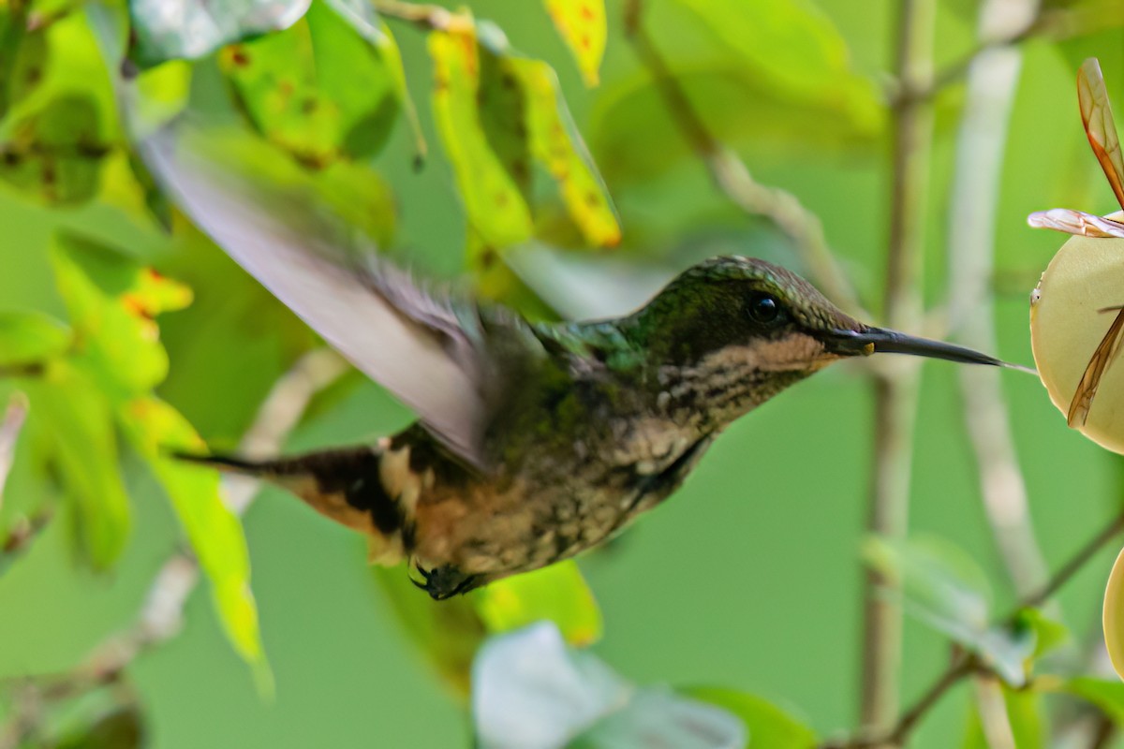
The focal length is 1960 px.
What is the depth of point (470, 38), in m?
0.263
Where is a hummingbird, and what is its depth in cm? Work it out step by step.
Location: (519, 385)
Edges: (162, 183), (1012, 365)
Span in pixels = √((1012 − 162)² + (365 − 183)²) = 869 px
Real span ≈ 10.3 cm
Depth = focal length × real span / span in pixels = 1960 × 10.3 / 869 = 23.2 cm
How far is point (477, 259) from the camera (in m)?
0.275
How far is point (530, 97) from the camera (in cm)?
26.1
